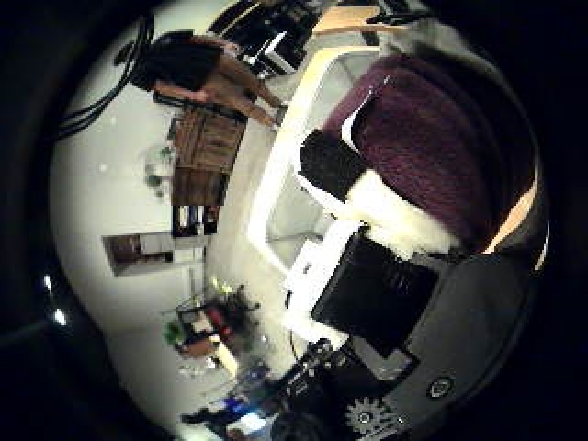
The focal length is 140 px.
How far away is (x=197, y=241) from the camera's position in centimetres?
238.1

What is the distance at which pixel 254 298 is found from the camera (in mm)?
1806

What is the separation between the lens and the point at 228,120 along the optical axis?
1.569 metres

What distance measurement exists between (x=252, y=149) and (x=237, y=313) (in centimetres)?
254.9

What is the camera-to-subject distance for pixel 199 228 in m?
2.161

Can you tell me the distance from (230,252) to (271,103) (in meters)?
2.172

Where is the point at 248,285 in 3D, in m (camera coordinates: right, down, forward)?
(-0.647, 1.015, 1.864)

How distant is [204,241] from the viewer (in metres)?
2.517

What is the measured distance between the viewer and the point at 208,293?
2.861 meters

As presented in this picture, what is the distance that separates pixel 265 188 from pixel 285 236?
233mm

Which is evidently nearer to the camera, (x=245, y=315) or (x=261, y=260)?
(x=261, y=260)

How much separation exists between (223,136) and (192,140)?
443 millimetres

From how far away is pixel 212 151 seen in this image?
5.298ft

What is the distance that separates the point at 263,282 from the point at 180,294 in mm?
2745

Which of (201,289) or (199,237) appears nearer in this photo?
(199,237)

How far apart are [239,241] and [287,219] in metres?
1.901

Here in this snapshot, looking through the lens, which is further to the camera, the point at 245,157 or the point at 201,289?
the point at 201,289

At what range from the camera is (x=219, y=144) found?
1.645 m

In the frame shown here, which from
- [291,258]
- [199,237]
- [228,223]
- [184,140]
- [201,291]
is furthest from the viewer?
[201,291]

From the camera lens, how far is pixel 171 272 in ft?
7.319

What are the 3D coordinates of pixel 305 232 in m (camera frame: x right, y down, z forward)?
(0.028, 0.033, 0.294)

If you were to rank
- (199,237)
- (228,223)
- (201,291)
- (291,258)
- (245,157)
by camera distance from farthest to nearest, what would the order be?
1. (201,291)
2. (199,237)
3. (228,223)
4. (245,157)
5. (291,258)

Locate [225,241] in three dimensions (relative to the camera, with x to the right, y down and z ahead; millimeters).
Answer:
(-1167, 425, 2224)
